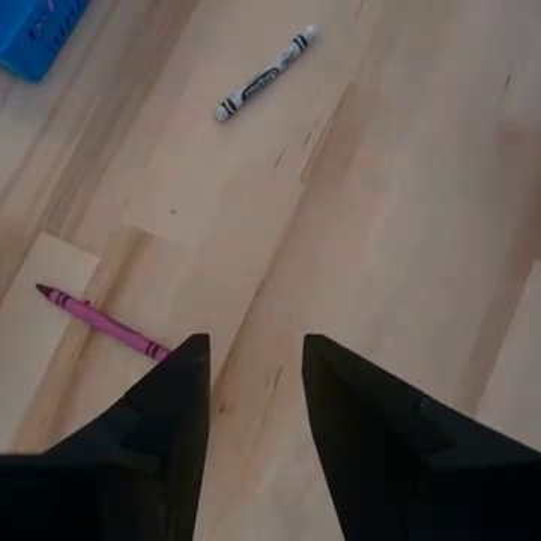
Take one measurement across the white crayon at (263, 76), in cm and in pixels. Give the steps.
Real span ~ 8.6 cm
Endpoints: (216, 119), (317, 29)
Span in the image = sqrt((317 - 216)**2 + (119 - 29)**2) = 135 px
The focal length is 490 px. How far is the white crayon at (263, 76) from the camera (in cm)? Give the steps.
Distance from the camera = focal length * real span / span in the image = 490 * 8.6 / 135 = 31.2 cm
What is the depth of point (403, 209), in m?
0.288
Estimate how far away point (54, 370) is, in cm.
28.4
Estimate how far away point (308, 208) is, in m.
0.291
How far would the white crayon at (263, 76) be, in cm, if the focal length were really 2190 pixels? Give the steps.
Distance from the camera = focal length * real span / span in the image = 2190 * 8.6 / 135 = 139.5 cm
